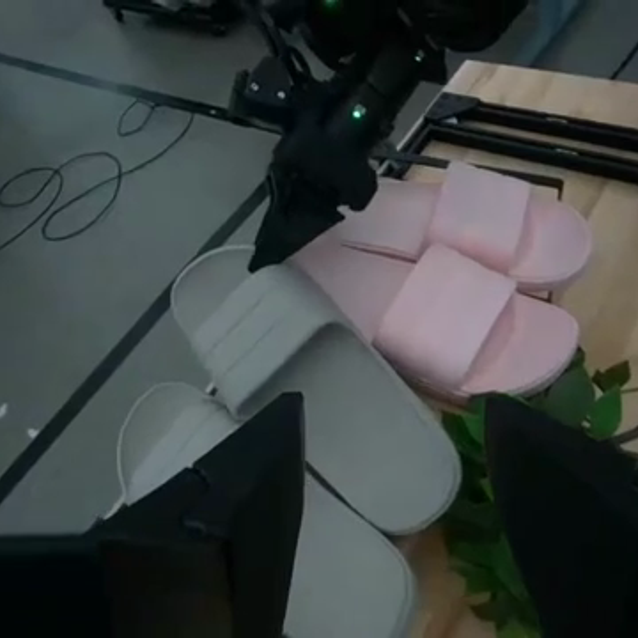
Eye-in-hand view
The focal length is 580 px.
From the camera, how far is the plant at <582, 399> in m? Roughly is fine. Answer in a sentence. It's 0.38 meters away.
Set the gripper width for the strap at <456, 295>: how wide is it in m? Roughly is fine. Answer in a sentence. It measures about 0.07 meters.
